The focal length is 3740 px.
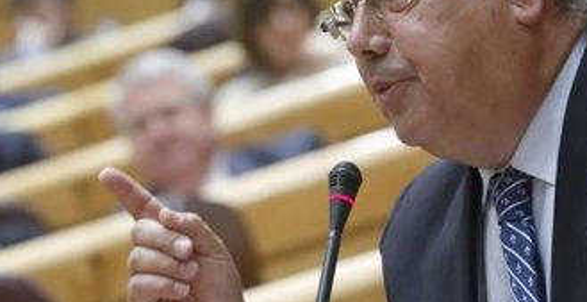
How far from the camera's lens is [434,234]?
3.20 m

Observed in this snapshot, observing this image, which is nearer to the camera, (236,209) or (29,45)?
(236,209)

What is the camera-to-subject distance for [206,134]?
7.14m

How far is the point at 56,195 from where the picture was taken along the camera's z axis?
7734 millimetres

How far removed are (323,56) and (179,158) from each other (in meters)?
1.36

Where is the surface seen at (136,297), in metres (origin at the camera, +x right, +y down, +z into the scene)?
(-0.12, 0.12, 2.95)

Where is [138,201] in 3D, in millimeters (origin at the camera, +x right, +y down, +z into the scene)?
(-121, 39, 2924)

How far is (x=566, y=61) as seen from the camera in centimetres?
297

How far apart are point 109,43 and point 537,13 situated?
25.6 feet

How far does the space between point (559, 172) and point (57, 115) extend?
21.3 ft

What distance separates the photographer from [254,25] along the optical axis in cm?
834

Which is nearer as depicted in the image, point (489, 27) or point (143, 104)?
point (489, 27)

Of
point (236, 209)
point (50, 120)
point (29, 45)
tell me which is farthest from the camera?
point (29, 45)

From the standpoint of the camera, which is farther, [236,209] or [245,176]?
[245,176]

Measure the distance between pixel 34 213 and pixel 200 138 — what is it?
1.27 ft

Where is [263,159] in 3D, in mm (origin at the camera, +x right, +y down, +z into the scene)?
(-59, 17, 7293)

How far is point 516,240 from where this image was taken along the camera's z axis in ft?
9.64

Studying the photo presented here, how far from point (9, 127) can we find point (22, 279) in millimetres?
3843

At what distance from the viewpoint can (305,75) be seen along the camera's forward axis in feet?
27.4

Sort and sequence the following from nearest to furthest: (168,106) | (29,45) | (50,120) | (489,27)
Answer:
(489,27), (168,106), (50,120), (29,45)

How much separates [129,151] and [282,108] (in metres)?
0.33

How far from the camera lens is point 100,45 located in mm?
10718

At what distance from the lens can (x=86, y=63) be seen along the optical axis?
414 inches
